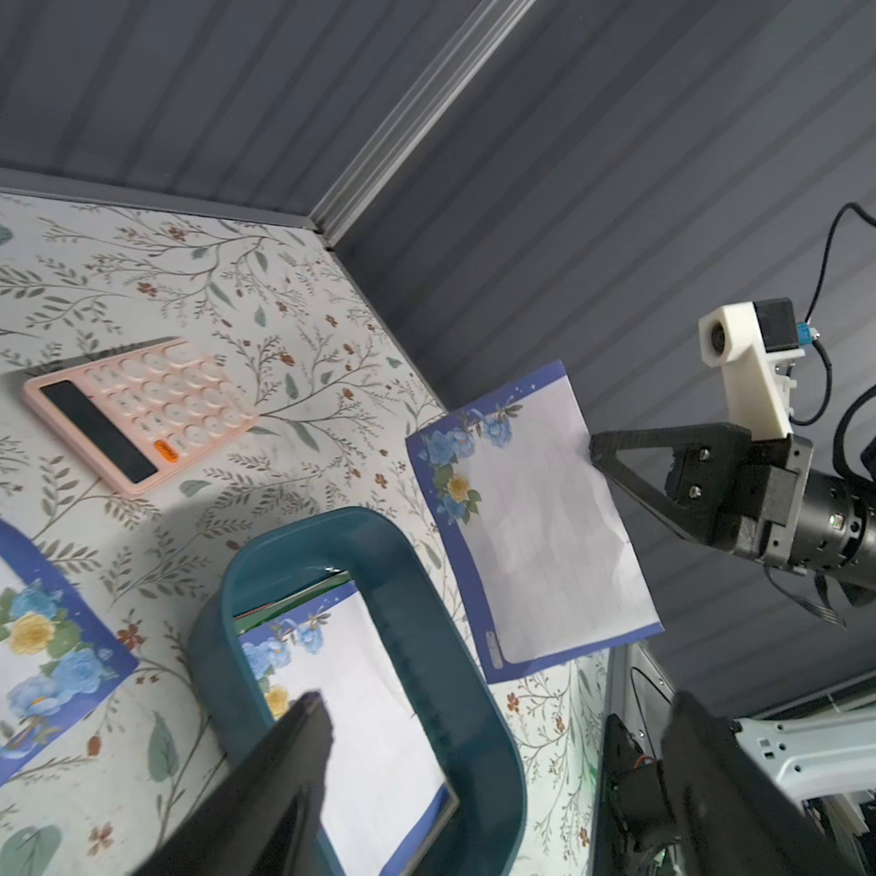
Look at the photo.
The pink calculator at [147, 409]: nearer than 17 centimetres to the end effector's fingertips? No
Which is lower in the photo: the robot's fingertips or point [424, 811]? Point [424, 811].
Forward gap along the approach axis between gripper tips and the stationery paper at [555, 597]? About 15.7 centimetres.
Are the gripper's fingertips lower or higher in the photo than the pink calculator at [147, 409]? Lower.
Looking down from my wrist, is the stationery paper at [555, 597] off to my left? No
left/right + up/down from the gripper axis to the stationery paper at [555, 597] Right 3.7 centimetres, down 12.2 centimetres.
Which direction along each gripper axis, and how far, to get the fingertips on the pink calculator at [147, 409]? Left 23.9 centimetres, down 4.9 centimetres, forward 24.8 centimetres.
